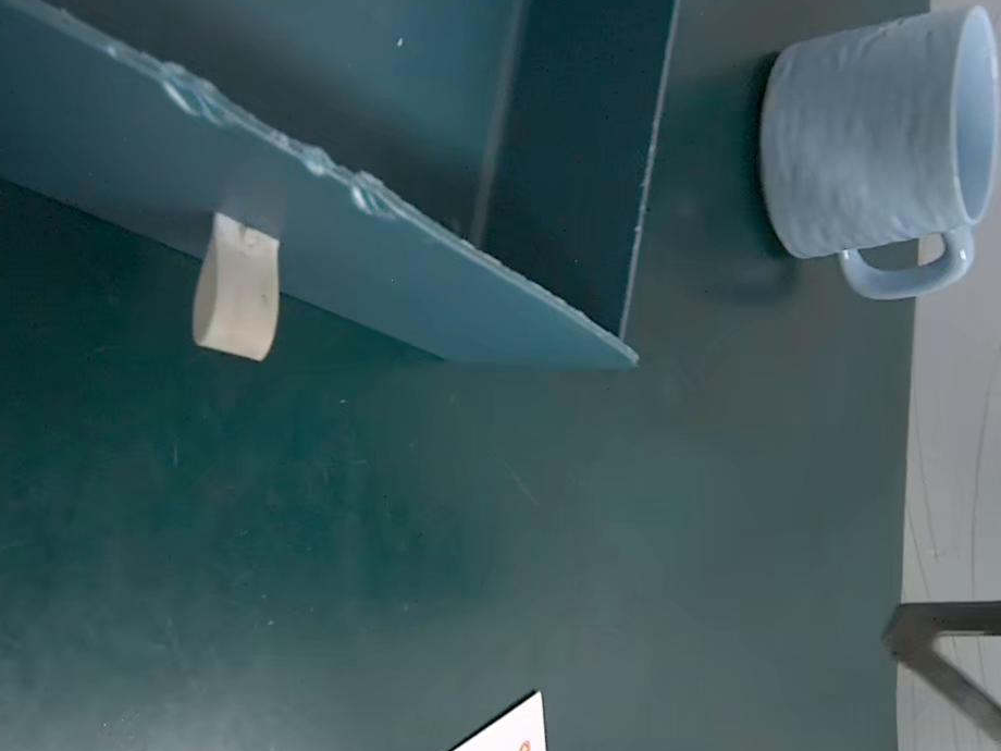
Which side border of the image, right or left, has less space between it and the pale blue ribbed mug? Format: JSON -> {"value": "right"}
To tow the pale blue ribbed mug toward the nearer side edge of the picture, do you pull it right? Format: JSON -> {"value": "yes"}
